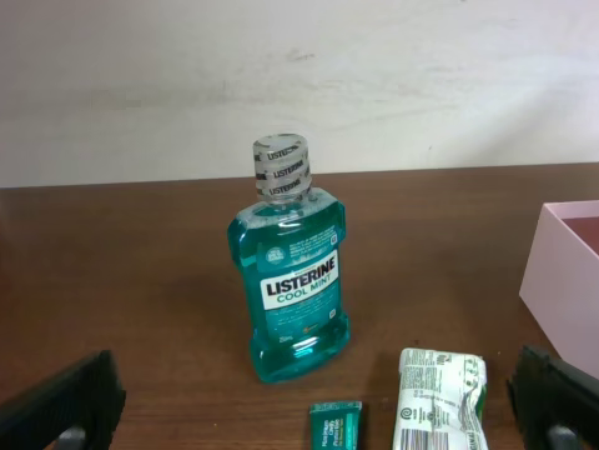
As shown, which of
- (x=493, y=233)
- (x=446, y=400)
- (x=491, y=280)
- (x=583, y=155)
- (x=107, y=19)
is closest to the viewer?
(x=446, y=400)

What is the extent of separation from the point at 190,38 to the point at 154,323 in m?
0.374

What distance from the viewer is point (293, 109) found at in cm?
57.7

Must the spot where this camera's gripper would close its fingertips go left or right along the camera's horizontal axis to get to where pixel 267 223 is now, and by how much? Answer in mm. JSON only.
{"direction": "left", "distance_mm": 22}

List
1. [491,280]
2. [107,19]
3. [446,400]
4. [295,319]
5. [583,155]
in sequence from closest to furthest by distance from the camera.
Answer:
[446,400] < [295,319] < [491,280] < [107,19] < [583,155]

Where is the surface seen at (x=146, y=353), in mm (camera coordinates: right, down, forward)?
(-124, 104, 334)

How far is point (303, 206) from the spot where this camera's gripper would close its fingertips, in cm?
15.6

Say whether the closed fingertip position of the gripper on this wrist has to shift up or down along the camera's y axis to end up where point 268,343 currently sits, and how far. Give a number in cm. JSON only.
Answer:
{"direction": "down", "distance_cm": 4.6}

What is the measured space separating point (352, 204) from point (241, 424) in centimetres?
32.3

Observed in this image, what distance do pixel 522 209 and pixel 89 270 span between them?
19.95 inches

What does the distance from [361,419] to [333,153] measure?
0.416 meters

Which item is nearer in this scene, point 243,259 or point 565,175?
point 243,259

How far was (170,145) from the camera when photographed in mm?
615

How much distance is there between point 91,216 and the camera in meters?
0.557

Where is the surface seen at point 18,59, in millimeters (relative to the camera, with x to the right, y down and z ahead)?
(-382, -225, 565)

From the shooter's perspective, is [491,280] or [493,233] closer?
[491,280]

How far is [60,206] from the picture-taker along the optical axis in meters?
0.592

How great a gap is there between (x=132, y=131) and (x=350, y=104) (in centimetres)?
32.0

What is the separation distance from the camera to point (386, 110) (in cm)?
57.1

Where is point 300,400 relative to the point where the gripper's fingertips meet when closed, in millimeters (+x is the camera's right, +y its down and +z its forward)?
(-3, 89, 188)

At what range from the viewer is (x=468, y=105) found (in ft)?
1.837

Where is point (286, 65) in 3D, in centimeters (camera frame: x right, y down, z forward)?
(-1.7, -21.5, 54.8)

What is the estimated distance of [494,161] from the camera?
23.58 inches

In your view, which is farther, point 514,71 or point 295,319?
point 514,71

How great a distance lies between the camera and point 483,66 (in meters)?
0.533

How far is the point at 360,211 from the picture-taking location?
511mm

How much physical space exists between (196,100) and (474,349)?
476 mm
